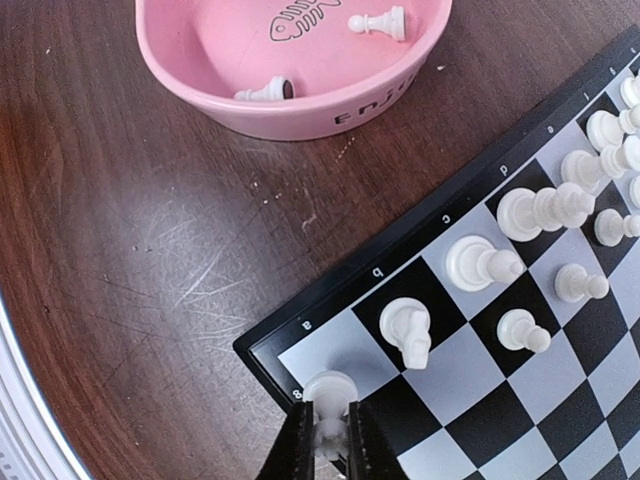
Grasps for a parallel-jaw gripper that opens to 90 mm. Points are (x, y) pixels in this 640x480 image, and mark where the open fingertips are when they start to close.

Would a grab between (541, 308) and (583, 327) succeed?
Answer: No

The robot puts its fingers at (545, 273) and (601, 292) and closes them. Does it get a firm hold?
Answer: Yes

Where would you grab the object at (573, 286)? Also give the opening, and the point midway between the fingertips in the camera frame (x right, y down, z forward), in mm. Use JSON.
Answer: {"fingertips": [[560, 324], [588, 239]], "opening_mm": 35, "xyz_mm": [98, 17, 107]}

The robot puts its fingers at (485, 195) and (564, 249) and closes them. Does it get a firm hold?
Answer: Yes

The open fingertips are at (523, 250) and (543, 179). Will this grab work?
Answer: Yes

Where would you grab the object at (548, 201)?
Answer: [[529, 261], [531, 166]]

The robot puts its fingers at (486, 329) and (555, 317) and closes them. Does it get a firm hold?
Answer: Yes

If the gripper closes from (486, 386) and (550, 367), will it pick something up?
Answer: No

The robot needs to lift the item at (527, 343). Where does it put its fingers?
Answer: [[498, 371], [537, 292]]

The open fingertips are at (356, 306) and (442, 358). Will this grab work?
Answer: Yes

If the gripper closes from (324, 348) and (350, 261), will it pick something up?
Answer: No

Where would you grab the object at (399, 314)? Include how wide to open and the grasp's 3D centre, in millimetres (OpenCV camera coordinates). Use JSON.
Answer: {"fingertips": [[361, 306], [446, 340]], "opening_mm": 32, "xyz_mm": [27, 29, 110]}

